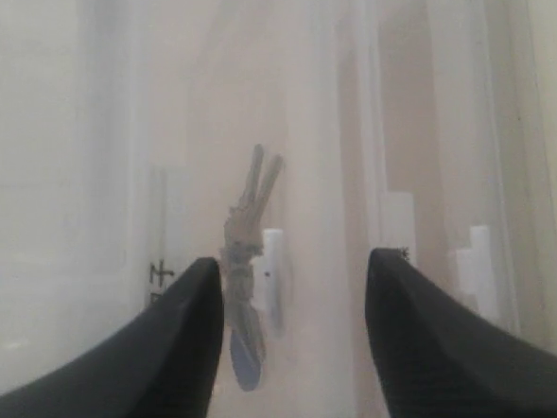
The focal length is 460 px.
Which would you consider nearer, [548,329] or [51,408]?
[51,408]

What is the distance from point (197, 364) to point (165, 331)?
0.069 feet

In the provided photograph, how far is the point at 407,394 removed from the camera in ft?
0.26

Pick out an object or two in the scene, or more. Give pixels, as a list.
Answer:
- keys [247,234]
- blue fob [247,357]
- white tab handle [272,262]

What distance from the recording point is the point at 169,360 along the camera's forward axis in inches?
3.40

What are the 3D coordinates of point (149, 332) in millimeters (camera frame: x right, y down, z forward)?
(-23, 22, 85)

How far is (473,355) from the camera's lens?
6.9 cm

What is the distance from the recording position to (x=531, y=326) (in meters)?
0.17

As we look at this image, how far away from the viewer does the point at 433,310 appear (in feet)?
0.28

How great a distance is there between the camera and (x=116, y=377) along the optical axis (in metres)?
0.07

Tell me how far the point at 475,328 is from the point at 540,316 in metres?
0.11

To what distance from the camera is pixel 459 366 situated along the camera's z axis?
67 millimetres

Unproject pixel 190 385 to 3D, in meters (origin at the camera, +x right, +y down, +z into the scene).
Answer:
(-0.018, 0.037, 0.099)

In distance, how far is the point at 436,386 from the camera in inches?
2.45

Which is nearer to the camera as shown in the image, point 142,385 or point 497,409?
point 497,409

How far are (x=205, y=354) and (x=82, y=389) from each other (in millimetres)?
48

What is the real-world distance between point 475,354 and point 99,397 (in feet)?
0.17
